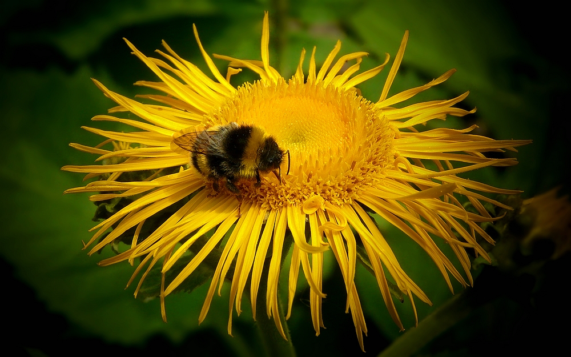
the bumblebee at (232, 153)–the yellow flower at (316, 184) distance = 1.5 cm.
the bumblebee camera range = 11.2 cm.
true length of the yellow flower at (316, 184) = 7.3 cm.
